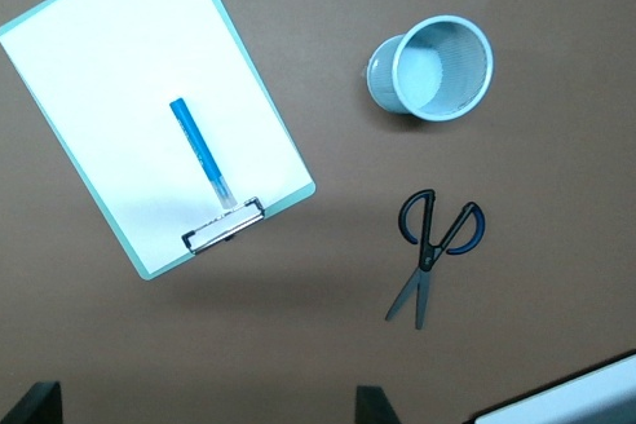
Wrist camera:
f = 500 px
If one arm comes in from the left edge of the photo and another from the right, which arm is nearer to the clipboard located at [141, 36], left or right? left
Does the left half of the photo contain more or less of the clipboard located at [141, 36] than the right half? more
